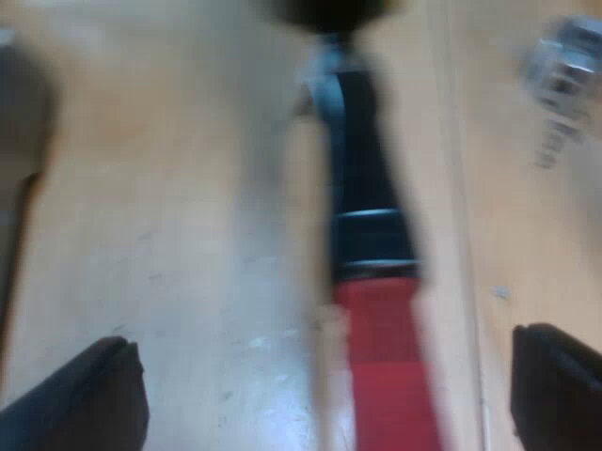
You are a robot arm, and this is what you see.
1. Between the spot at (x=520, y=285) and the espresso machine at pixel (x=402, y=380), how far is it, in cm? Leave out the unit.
No espresso machine in this image.
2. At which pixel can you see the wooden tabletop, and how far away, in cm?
(x=169, y=235), 31.8cm
